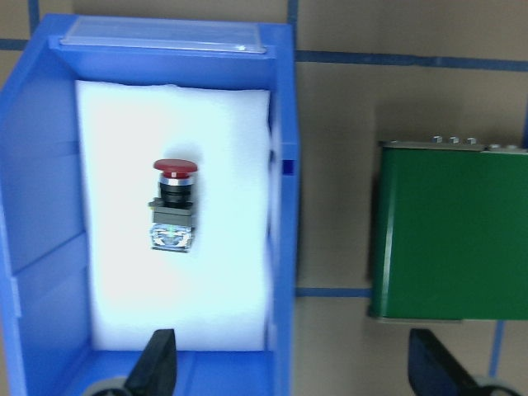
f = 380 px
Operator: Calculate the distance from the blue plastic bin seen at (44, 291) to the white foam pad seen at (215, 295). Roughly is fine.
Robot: approx. 0.15m
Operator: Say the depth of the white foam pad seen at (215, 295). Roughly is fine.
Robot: approx. 0.38m
